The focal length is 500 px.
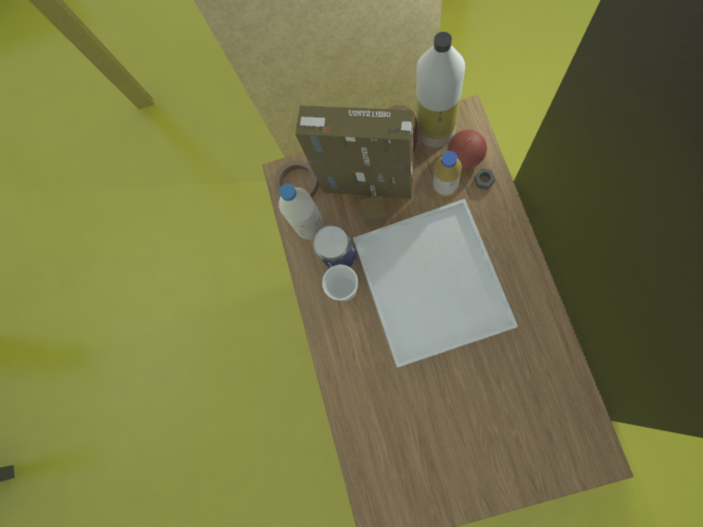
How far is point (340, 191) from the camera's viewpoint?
1.112 metres

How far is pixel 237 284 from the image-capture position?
6.141 feet

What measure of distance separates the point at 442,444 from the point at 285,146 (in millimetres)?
1109

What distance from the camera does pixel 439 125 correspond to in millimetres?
1031

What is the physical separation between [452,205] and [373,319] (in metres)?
0.299

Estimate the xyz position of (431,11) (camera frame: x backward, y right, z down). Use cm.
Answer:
(-126.7, 20.5, -64.3)

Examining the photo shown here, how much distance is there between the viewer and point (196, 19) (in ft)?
7.166

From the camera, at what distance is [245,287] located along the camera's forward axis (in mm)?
1864

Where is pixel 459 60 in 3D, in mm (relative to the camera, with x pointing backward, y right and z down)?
(-887, 192, -363)

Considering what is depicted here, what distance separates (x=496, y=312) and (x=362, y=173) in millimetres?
396

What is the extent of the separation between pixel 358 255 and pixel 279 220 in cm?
20.2

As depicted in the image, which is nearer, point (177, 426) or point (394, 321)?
point (394, 321)

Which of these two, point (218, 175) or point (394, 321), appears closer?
point (394, 321)

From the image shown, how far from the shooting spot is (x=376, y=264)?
107.9 cm

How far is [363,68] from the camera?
55.44 inches

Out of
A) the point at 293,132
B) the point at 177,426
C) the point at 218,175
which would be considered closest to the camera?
the point at 293,132

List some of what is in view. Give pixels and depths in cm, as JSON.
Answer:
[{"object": "can", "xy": [334, 246], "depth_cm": 98.8}, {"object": "cup", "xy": [340, 283], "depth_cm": 107.8}, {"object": "bottle", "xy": [300, 211], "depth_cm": 96.2}]

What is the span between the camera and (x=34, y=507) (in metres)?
1.771
